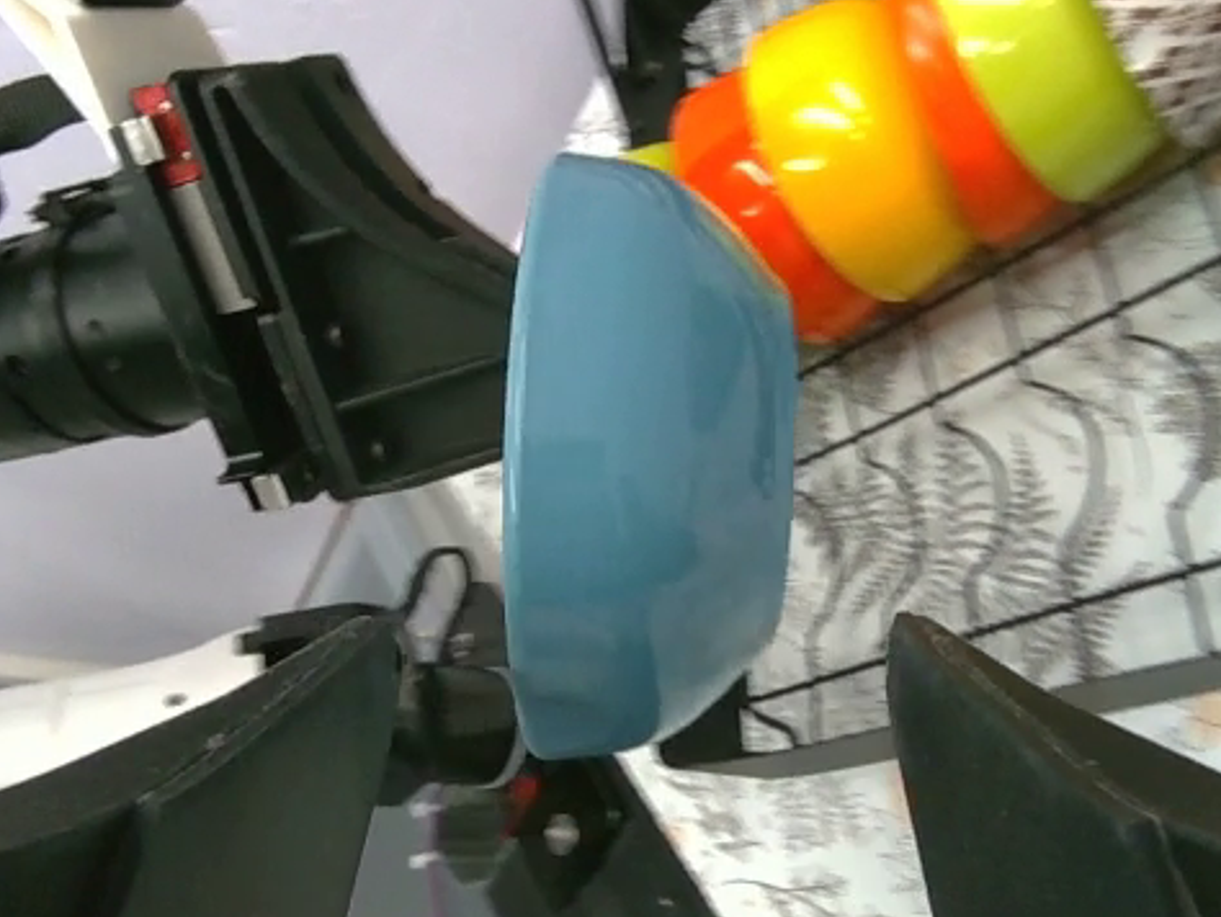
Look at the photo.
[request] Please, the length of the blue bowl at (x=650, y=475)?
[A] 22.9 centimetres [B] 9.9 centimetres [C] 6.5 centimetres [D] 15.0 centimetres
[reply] [B] 9.9 centimetres
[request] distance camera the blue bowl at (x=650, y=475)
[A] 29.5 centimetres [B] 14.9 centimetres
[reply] [B] 14.9 centimetres
